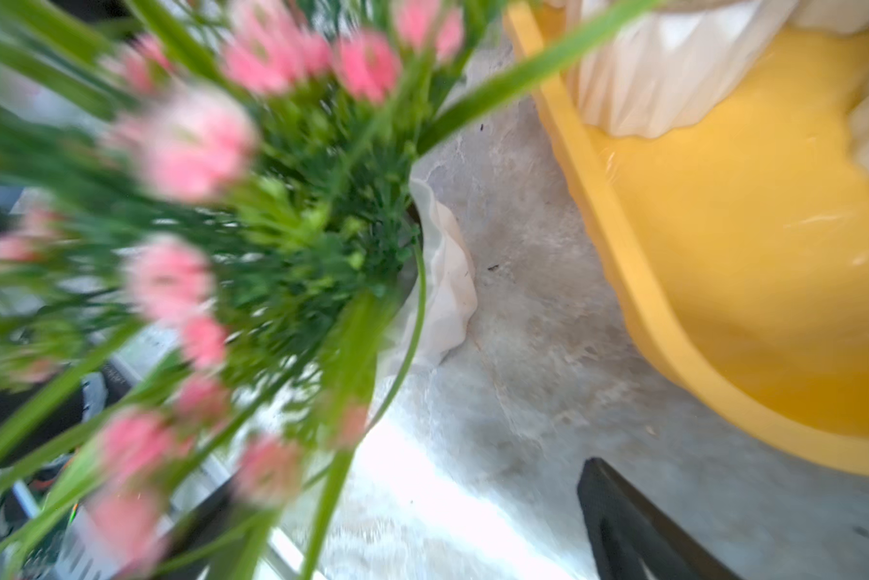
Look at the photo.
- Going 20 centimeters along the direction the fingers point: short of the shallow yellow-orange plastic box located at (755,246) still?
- No.
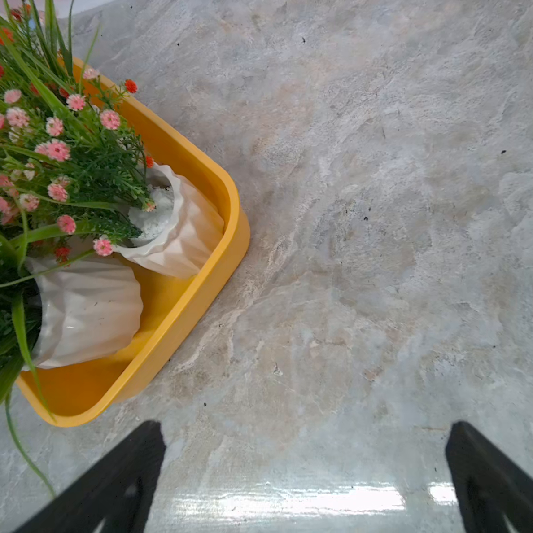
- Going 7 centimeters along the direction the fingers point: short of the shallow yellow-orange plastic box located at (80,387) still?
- Yes.
